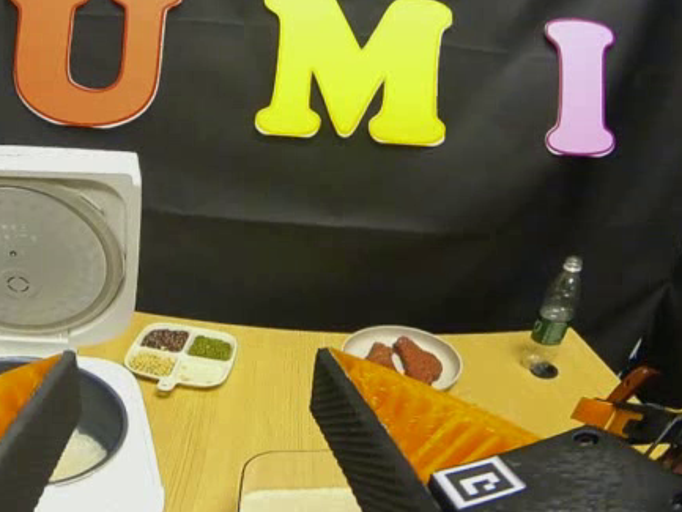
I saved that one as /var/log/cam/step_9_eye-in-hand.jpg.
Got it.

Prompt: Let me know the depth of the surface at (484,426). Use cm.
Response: Around 11.6cm.

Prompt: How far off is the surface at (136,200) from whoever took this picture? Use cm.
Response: That's 37.7cm.

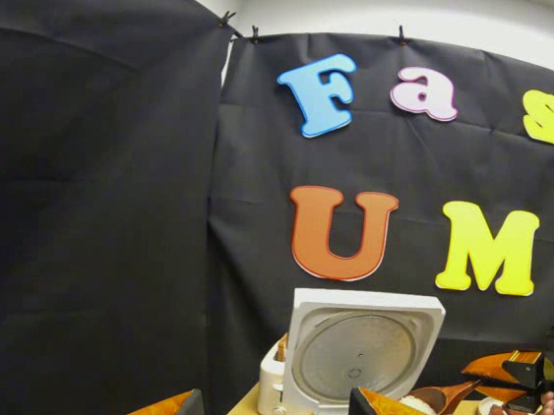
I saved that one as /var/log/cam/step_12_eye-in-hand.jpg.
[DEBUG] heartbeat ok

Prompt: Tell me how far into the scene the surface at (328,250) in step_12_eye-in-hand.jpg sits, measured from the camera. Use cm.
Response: It's about 88.7cm away.

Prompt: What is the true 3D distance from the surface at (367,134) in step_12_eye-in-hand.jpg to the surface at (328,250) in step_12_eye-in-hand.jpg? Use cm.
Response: roughly 42.0cm

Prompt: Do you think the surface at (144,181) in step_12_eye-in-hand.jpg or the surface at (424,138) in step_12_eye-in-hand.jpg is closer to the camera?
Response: The surface at (144,181) in step_12_eye-in-hand.jpg, it seems.

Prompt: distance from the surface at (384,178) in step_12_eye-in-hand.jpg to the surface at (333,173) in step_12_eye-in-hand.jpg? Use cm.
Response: About 15.3cm, straight-line.

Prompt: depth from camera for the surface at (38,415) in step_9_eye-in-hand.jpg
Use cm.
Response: 10.5cm, roughly.

